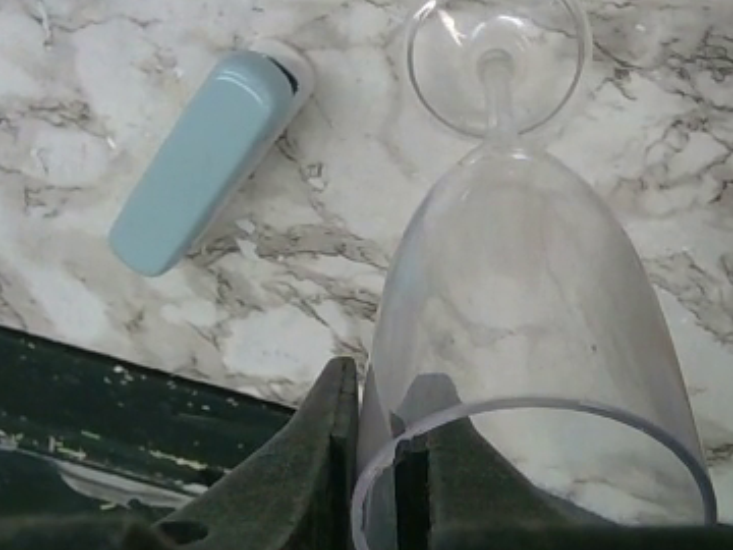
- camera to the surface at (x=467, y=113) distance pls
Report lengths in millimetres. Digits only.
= 319
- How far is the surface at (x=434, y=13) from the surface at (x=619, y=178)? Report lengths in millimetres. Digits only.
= 99
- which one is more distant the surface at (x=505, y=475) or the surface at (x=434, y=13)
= surface at (x=434, y=13)
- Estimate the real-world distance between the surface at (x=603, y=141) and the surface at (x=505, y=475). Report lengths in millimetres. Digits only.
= 248
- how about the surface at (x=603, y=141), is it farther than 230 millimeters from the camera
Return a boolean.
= true
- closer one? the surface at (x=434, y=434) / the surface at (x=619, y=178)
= surface at (x=434, y=434)
